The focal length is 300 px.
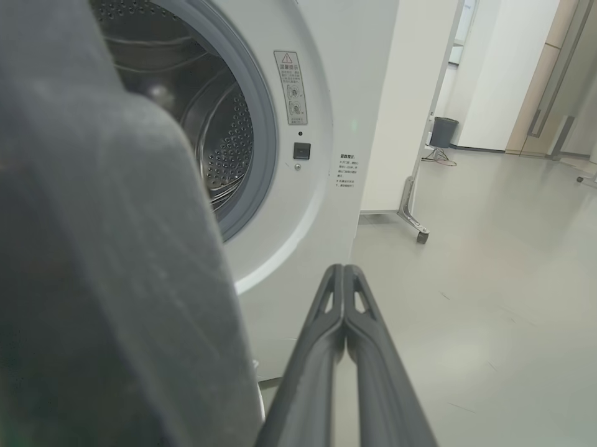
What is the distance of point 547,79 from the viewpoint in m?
3.034

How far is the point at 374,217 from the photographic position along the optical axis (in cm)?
136.3

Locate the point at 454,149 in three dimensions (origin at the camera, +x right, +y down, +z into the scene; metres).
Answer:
(1.778, -0.844, 3.286)

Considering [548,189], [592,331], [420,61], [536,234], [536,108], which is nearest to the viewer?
[592,331]

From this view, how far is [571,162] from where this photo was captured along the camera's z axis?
11.868ft

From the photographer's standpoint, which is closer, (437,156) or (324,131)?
(324,131)

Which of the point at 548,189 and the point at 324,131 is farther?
the point at 548,189

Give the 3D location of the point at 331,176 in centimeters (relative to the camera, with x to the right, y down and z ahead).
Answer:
(4.6, -6.4, 41.1)

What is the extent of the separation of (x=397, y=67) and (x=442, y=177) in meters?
1.350

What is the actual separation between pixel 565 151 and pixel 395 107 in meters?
4.046

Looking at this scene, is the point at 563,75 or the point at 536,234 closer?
the point at 536,234

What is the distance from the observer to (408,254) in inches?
43.18

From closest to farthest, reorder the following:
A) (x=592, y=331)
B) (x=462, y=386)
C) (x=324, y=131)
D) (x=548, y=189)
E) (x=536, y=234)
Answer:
(x=324, y=131), (x=462, y=386), (x=592, y=331), (x=536, y=234), (x=548, y=189)

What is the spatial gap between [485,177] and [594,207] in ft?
2.704

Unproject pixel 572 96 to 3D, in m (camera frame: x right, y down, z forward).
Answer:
(3.266, -1.546, 3.210)

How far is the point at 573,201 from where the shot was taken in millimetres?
2070

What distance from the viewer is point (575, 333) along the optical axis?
0.776m

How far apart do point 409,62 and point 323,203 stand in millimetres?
872

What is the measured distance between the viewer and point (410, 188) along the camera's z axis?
1.270 meters

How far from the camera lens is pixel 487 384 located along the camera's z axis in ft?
2.024

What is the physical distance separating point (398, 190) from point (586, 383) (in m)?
0.880

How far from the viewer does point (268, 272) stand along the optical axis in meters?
0.460

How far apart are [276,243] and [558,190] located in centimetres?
295.8
